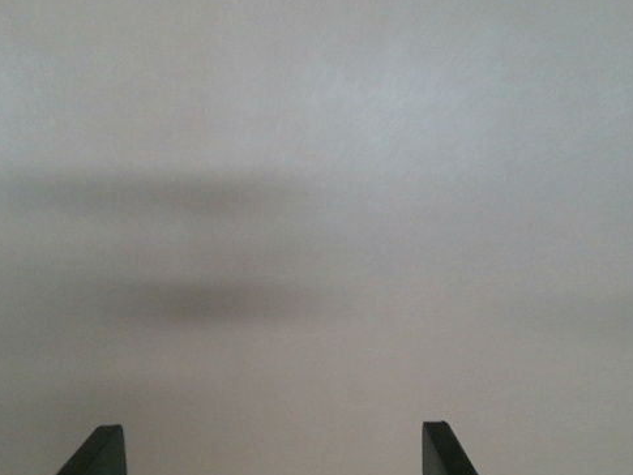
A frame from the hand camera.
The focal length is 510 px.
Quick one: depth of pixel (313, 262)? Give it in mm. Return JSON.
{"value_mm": 431}
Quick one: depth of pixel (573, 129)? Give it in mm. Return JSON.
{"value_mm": 415}
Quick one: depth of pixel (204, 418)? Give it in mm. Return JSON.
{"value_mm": 454}
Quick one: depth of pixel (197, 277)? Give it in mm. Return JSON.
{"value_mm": 432}
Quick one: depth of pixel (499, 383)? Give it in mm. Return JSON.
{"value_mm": 452}
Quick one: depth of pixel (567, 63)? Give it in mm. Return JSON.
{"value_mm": 406}
